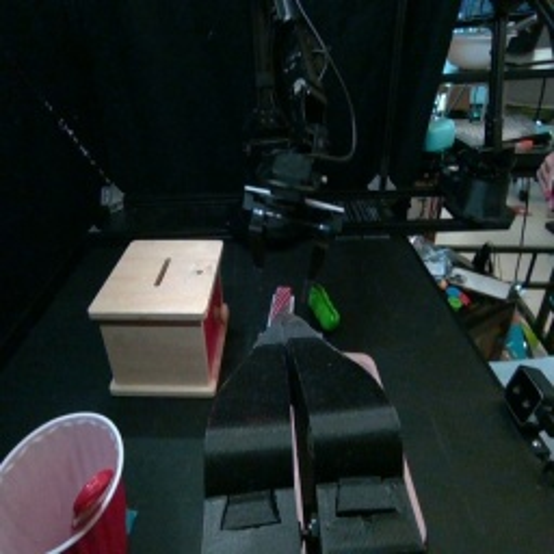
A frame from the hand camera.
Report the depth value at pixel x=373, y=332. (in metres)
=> 0.628 metres
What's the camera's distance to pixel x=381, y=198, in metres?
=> 1.074 metres
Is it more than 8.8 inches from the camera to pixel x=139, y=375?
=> yes
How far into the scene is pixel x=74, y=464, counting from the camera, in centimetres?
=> 34.0 centimetres
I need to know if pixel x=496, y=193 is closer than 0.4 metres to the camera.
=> no
